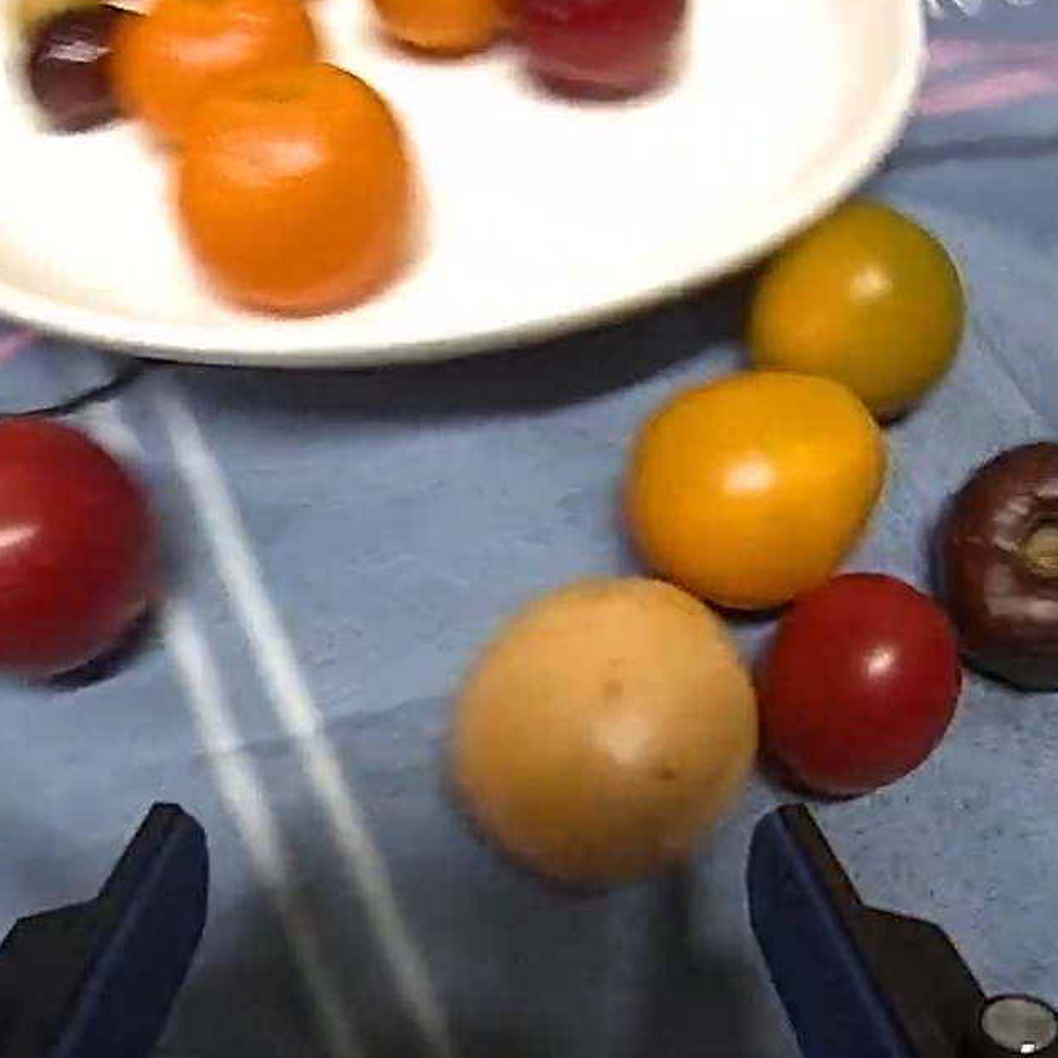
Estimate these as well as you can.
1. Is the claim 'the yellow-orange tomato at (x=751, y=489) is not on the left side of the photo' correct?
Yes
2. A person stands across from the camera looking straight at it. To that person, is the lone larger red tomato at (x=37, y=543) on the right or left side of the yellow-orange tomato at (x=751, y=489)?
Right
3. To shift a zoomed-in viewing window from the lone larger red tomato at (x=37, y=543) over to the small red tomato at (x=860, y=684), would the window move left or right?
Right
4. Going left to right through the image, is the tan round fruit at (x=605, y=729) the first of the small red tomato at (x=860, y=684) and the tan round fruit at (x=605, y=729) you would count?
Yes
